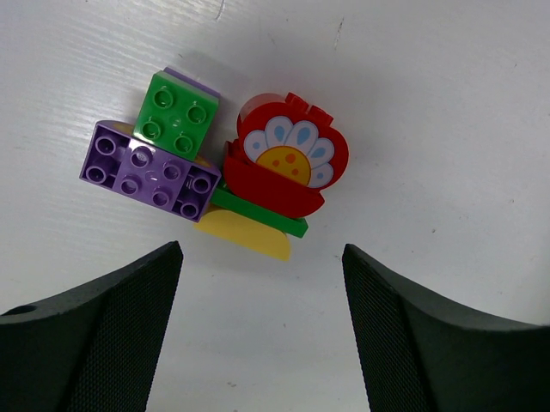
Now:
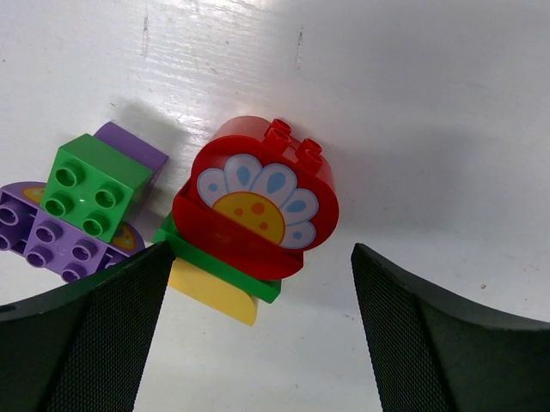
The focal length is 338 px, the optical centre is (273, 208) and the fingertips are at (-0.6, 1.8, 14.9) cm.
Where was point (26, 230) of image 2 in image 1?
[115, 165]
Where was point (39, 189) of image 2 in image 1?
[123, 124]
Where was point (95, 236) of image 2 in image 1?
[183, 156]
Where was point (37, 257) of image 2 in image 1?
[129, 186]
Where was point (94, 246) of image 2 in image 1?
[182, 165]
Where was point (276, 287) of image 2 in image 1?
[305, 223]
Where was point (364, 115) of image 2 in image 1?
[373, 88]
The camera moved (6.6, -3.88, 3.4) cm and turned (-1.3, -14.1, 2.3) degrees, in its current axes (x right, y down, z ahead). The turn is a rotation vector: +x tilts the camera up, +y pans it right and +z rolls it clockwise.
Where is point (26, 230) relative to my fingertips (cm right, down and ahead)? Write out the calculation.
In image 1: (115, 165)
Lens distortion: small
With the camera's turn undone = (115, 165) rotated by (1.3, 14.1, -2.3) degrees = (206, 165)
Disparity in x = 206 − 26 = 180 px
Pixels from centre = 206 − 273 = -67 px
Depth = (focal length × move right − pixels from centre × move ahead) ÷ disparity = (338 × 6.6 − (-67) × 3.4) ÷ 180 = (2230.8 − (-227.8)) ÷ 180 = 2458.6 ÷ 180 = 13.7 cm
Right of the camera ≈ -10.2 cm
Down from the camera ≈ 0.9 cm
From the fingertips = (right, down, depth) − fingertips = (-10.2, 0.9, 13.7) − (-0.6, 1.8, 14.9) = (-9.6, -0.9, -1.2) cm
Would closing now pinch that exact spot? no
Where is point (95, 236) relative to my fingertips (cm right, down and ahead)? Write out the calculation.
In image 1: (183, 156)
Lens distortion: small
With the camera's turn undone = (183, 156) rotated by (1.3, 14.1, -2.3) degrees = (266, 152)
Disparity in x = 266 − 95 = 171 px
Pixels from centre = 266 − 273 = -7 px
Depth = (focal length × move right − pixels from centre × move ahead) ÷ disparity = (338 × 6.6 − (-7) × 3.4) ÷ 171 = (2230.8 − (-23.8)) ÷ 171 = 2254.6 ÷ 171 = 13.2 cm
Right of the camera = (x − centre x) × depth ÷ focal length = (95 − 273) × 13.2 ÷ 338 = -7.0 cm
Down from the camera = (y − centre y) × depth ÷ focal length = (236 − 208) × 13.2 ÷ 338 = 1.1 cm
From the fingertips = (right, down, depth) − fingertips = (-7.0, 1.1, 13.2) − (-0.6, 1.8, 14.9) = (-6.4, -0.7, -1.7) cm
Would closing now pinch that exact spot? no
